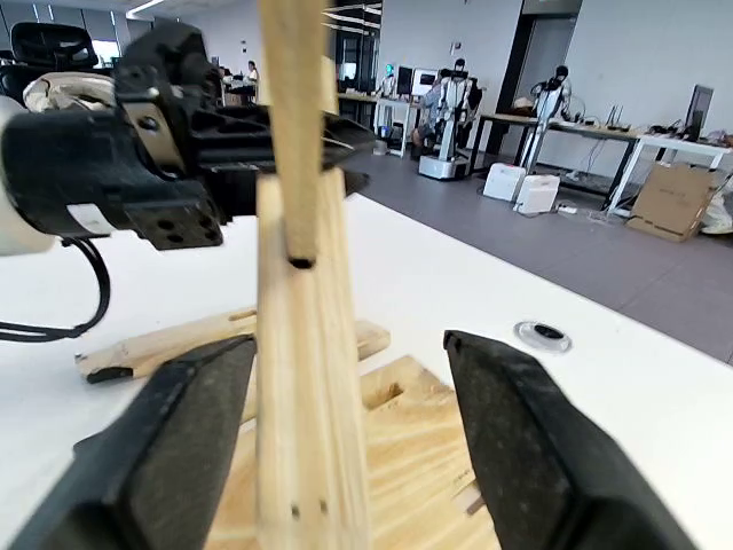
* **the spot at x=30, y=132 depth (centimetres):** 14
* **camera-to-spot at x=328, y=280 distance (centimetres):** 13
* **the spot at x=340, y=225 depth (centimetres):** 14
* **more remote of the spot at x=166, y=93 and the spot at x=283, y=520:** spot at x=166, y=93
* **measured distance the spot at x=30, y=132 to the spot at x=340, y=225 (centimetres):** 13
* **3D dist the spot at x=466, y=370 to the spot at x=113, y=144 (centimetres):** 16
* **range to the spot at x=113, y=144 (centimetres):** 14
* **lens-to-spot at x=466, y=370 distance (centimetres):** 9
